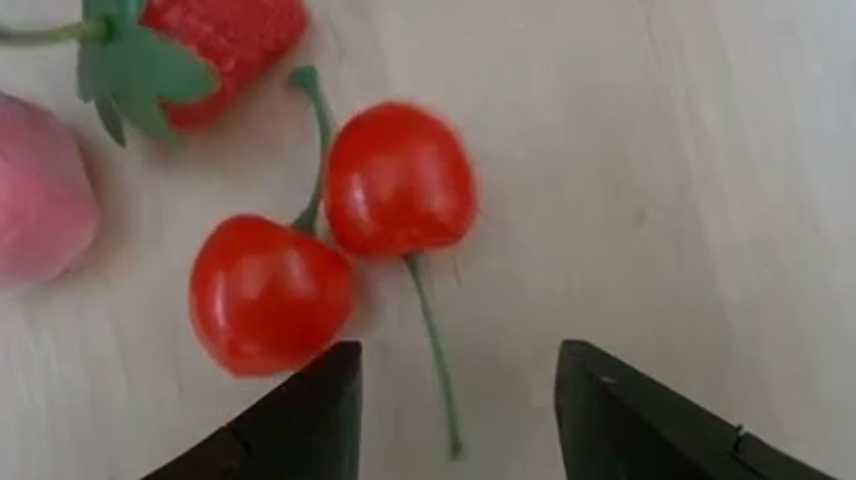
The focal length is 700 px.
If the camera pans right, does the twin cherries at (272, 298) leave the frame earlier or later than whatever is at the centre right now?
earlier

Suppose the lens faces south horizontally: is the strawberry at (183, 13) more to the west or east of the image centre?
east

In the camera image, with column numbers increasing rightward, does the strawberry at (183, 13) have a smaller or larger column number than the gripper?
smaller

